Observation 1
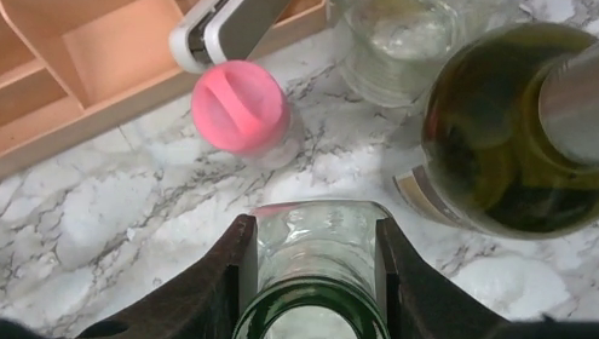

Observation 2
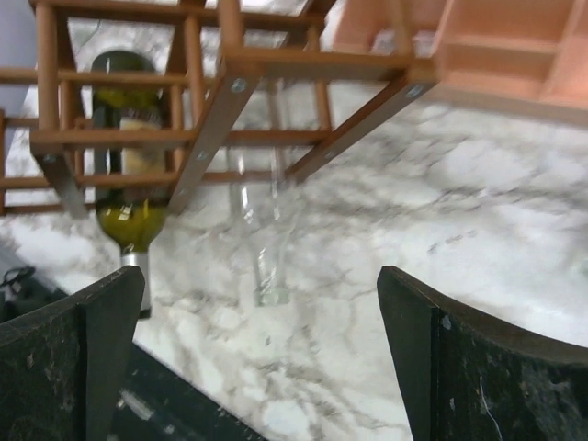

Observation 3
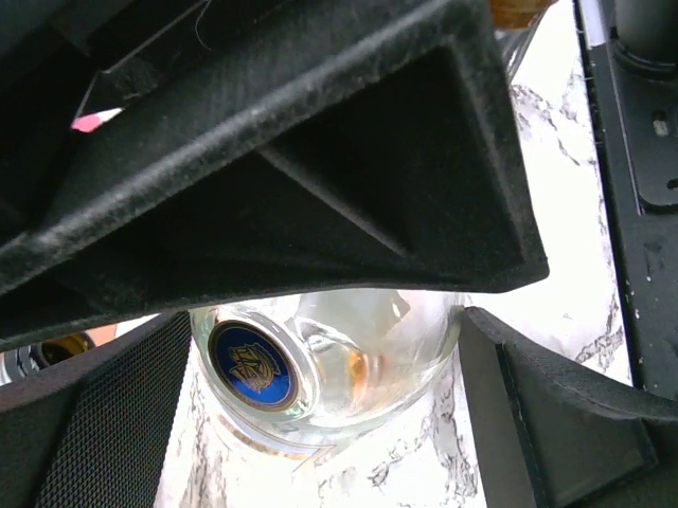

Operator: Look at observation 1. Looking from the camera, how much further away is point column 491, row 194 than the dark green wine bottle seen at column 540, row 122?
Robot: about 1.1 inches
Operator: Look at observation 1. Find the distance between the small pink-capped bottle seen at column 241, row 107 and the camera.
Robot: about 9.0 inches
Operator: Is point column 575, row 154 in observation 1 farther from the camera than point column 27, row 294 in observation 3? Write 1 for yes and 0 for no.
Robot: 1
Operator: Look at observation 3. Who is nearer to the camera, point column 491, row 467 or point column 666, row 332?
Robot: point column 491, row 467
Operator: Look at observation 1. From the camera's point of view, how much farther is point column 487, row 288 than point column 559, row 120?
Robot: about 8.9 inches
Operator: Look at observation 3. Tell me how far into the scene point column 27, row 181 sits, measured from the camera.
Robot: about 2.1 inches
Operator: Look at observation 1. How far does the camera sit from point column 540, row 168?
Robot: about 5.6 inches
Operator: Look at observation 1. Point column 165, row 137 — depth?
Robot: about 14.4 inches
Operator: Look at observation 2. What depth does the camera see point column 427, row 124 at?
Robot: about 15.1 inches
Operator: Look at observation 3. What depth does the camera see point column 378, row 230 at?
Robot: about 3.1 inches
